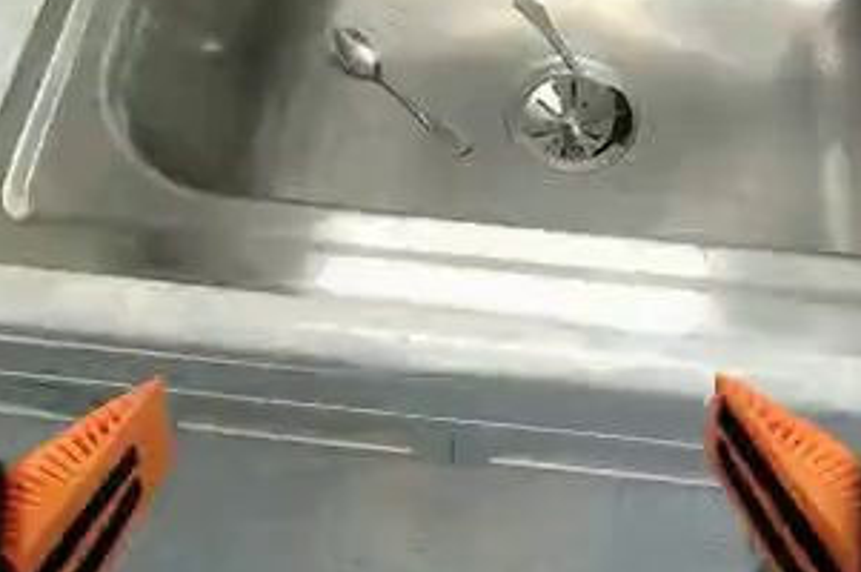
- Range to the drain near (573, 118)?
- about 57.5 centimetres
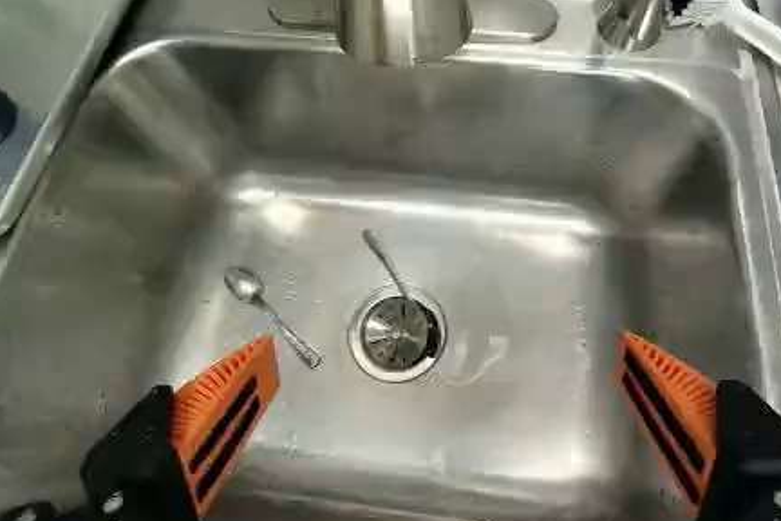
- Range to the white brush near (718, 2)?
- about 34.9 centimetres
